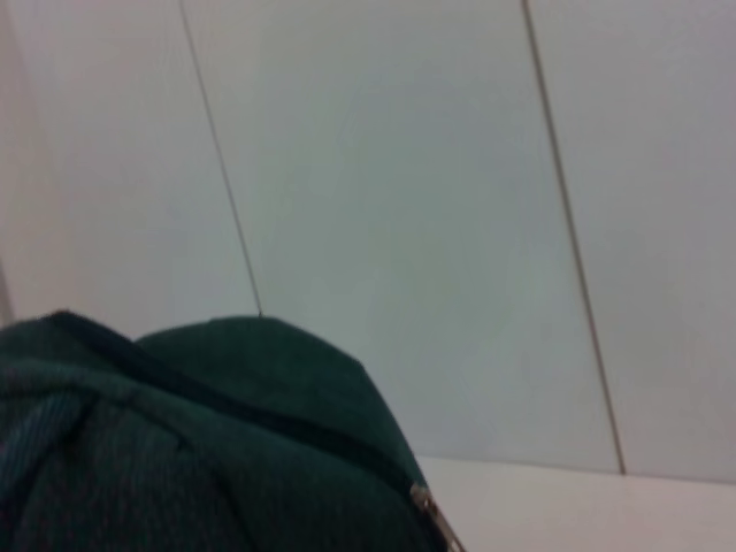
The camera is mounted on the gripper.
Input: When you look at this picture and think about how far things are from the camera, which would you say is nearer, the surface at 600,469 or the surface at 177,206?
(1) the surface at 600,469 (2) the surface at 177,206
Output: (1) the surface at 600,469
Input: Find the distance between the surface at 591,211 and the camera.
(1) 45.5 centimetres (2) 95.6 centimetres (3) 21.7 centimetres
Output: (1) 45.5 centimetres
Input: Let me know the depth of the surface at 391,61.
(1) 53.8 centimetres (2) 17.0 centimetres (3) 30.3 centimetres (4) 9.6 centimetres
Output: (1) 53.8 centimetres
Input: Is the gap between the camera and the surface at 615,473 smaller than 39 centimetres?
(1) No (2) Yes
Output: (1) No
Input: Next, the distance between the surface at 600,469 and the surface at 591,363.
(1) 3.9 centimetres (2) 29.0 centimetres (3) 7.7 centimetres (4) 14.9 centimetres
Output: (3) 7.7 centimetres
Input: From this vantage point, how far off is the surface at 591,363?
(1) 47.8 centimetres (2) 91.2 centimetres
Output: (1) 47.8 centimetres
Input: For the log: distance between the surface at 615,473 and the surface at 101,286?
(1) 73.5 centimetres (2) 42.5 centimetres (3) 127.3 centimetres
Output: (1) 73.5 centimetres
